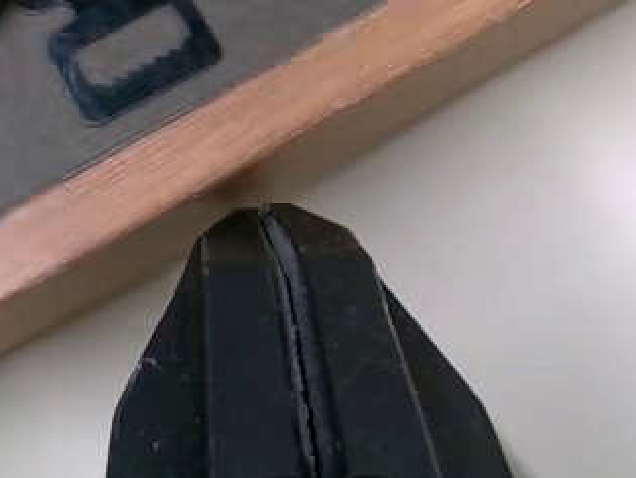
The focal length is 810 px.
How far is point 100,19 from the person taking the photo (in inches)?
3.75

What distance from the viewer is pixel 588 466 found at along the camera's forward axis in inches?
4.23

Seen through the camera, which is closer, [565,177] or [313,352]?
[313,352]

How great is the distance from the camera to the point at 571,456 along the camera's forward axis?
10.7 cm

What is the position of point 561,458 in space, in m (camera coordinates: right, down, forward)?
(0.029, 0.027, 0.107)

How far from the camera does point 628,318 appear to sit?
11.2 cm

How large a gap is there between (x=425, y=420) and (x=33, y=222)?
4.9cm

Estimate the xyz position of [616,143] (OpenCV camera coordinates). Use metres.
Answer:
(0.041, -0.014, 0.118)

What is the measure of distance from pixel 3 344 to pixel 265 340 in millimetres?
45

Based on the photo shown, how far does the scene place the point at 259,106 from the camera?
0.094 m

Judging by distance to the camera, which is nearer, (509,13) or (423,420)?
(423,420)

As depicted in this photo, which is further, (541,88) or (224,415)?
(541,88)

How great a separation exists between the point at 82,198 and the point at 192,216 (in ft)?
0.042

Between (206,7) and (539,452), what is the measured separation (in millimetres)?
69

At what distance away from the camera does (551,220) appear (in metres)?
0.114

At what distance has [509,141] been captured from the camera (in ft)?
0.381

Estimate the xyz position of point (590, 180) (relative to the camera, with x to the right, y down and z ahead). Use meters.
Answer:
(0.036, -0.008, 0.116)

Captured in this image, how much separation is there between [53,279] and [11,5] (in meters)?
0.036

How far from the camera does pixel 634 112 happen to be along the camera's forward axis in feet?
0.391

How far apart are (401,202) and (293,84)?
0.026 metres

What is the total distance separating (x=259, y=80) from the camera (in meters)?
0.096
